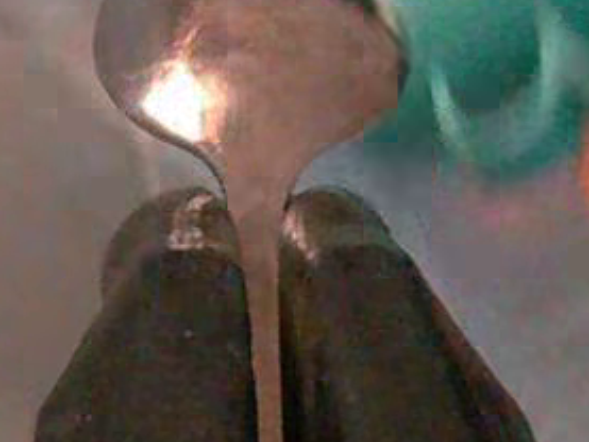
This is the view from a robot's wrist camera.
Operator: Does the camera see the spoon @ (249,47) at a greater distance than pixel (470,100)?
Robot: nope
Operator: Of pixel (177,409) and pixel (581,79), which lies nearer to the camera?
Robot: pixel (177,409)
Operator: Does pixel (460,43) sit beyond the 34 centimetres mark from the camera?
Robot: nope
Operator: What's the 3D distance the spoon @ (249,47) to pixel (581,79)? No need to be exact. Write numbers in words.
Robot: nine centimetres
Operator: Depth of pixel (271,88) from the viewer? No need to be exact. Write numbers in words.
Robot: eleven centimetres
